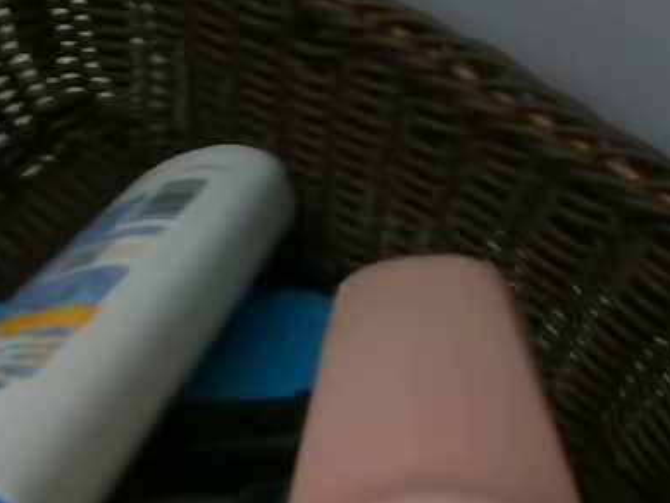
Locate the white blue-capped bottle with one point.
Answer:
(76, 345)

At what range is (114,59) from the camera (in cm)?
35.0

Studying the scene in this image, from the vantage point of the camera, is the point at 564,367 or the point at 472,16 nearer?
the point at 564,367

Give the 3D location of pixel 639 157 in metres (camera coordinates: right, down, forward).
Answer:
(0.070, -0.022, 0.237)

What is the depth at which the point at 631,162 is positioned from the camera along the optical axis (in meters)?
0.238

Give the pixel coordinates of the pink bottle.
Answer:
[431,481]

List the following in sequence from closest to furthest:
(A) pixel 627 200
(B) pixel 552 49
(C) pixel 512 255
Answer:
(A) pixel 627 200
(C) pixel 512 255
(B) pixel 552 49

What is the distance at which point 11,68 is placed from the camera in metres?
0.339

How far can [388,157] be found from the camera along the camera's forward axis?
29.1 cm

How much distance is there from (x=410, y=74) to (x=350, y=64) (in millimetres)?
23

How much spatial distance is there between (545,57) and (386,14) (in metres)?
0.089

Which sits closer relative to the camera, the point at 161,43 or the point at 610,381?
the point at 610,381

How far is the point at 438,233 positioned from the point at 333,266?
0.166ft

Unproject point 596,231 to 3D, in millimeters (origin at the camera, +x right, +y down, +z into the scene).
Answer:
(65, -5, 254)

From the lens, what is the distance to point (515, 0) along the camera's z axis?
0.325 meters

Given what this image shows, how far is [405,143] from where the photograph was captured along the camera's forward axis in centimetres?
28.2

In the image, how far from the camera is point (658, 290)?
251 mm

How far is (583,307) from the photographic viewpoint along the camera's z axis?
0.275 meters

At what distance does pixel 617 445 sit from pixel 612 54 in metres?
0.118
